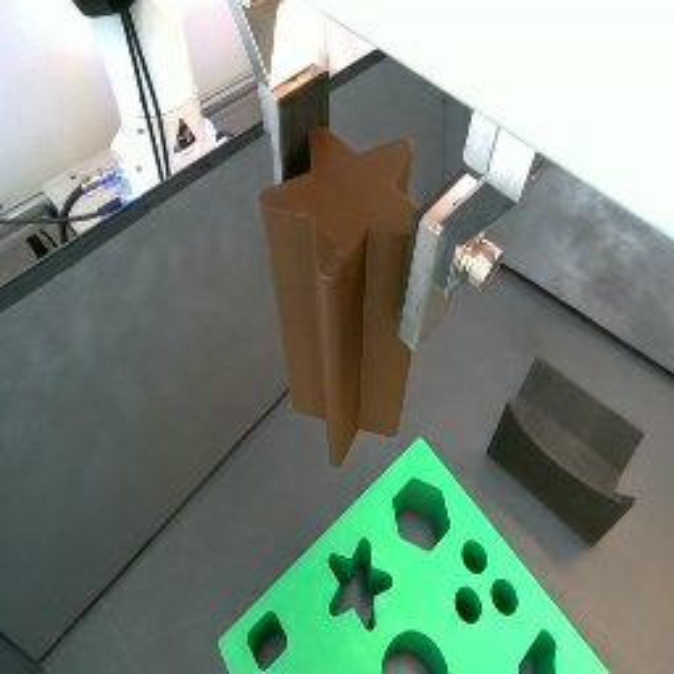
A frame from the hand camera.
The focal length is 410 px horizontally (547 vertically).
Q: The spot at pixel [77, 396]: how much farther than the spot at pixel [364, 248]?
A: 25.1 centimetres
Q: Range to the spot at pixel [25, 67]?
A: 67.3 centimetres
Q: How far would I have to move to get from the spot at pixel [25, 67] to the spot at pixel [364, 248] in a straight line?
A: 81.3 centimetres
